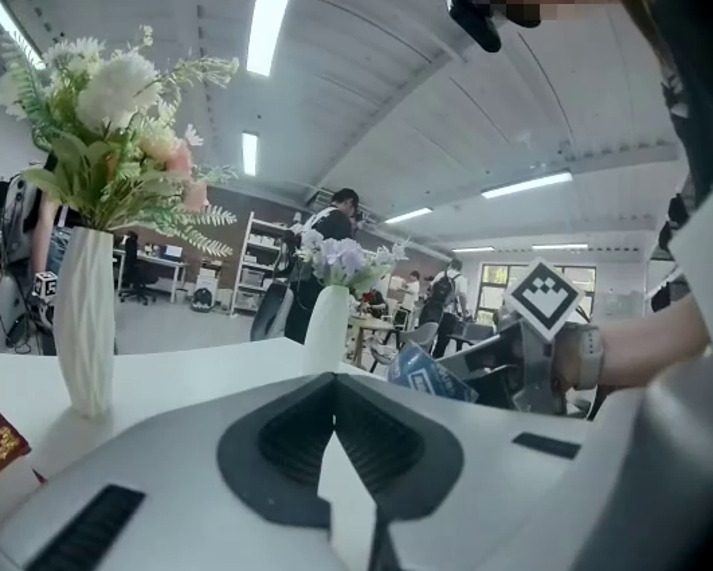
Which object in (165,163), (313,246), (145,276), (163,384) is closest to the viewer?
(165,163)

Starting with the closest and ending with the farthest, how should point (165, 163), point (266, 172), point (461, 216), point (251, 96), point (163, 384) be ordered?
point (165, 163)
point (163, 384)
point (251, 96)
point (266, 172)
point (461, 216)

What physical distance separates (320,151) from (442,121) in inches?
68.28

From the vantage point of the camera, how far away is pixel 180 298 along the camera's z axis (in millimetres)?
2792

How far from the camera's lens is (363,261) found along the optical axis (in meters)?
0.347

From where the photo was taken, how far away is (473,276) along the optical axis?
5.202 metres

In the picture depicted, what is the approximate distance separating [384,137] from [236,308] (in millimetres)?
3686

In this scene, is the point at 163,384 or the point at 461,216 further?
the point at 461,216

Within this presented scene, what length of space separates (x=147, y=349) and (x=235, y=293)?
2.048m

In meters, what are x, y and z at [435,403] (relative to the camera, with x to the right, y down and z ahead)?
(0.032, 0.047, 0.073)

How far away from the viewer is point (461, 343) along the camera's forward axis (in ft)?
5.887

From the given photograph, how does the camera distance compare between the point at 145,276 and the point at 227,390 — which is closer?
the point at 227,390

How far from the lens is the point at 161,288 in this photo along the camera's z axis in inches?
108.80

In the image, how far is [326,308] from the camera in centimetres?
34.4

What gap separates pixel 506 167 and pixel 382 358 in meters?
2.905

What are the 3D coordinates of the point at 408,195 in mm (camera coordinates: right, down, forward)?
(1036, -1719, 3690)

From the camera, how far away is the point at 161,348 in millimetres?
1400

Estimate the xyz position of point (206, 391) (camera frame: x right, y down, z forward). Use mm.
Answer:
(-228, 170, 245)

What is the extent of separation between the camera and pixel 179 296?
2.785m

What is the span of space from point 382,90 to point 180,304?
13.956 ft

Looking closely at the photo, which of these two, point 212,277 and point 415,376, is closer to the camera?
point 415,376

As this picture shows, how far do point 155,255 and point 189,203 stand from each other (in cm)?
430.8

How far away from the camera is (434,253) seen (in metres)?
4.961
